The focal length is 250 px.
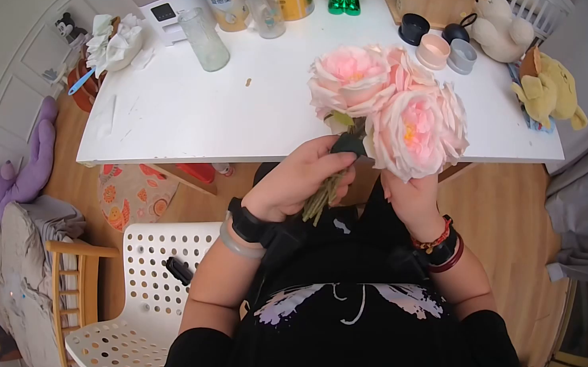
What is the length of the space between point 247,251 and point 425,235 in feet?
0.737

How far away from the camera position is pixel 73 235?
3.134ft

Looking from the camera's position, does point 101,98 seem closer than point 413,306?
No

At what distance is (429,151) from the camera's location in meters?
0.200

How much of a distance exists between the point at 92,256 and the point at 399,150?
60.59 inches

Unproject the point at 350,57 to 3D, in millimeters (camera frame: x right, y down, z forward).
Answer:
(55, -117, 204)

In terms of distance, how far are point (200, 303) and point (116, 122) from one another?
0.526 meters

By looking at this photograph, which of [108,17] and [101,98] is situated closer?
[108,17]

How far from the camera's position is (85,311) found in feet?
2.752

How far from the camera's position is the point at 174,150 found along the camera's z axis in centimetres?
47.2

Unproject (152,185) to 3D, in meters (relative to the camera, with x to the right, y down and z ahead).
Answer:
(-0.845, 0.019, 1.298)

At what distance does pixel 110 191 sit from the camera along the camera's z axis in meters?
1.330

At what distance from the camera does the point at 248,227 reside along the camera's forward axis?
0.286m

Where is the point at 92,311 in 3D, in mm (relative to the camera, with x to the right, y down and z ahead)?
(-1143, 780, 905)

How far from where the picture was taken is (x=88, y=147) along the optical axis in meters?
0.517

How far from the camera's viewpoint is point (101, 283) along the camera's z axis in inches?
42.09

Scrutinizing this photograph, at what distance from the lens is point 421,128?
193 millimetres

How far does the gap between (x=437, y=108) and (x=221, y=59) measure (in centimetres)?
47.7

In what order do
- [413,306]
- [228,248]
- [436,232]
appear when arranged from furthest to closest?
[228,248] > [436,232] > [413,306]

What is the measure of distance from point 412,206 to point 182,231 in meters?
0.727

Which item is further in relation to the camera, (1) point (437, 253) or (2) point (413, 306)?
(1) point (437, 253)

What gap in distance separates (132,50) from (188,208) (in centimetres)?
87.4

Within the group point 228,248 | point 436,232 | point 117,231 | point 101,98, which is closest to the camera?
point 436,232
